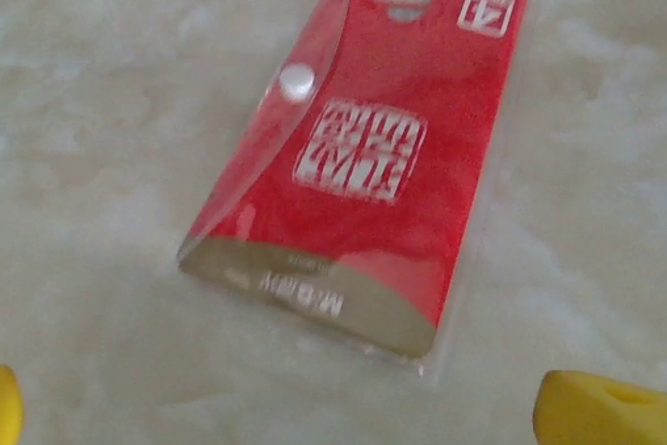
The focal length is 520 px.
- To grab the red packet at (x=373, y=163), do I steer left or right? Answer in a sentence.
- That's right.
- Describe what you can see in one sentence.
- A red and gold packet in a clear plastic sleeve, printed with white stamp-like characters, lies on a pale marbled surface, with two yellow gripper tips showing at the bottom corners.
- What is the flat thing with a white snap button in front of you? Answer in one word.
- Packet
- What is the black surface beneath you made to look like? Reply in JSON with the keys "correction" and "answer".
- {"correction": "The surface is not black; it is a pale beige-grey.", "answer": "marble"}
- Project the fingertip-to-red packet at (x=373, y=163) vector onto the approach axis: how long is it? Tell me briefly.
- Something like 0.087 m.
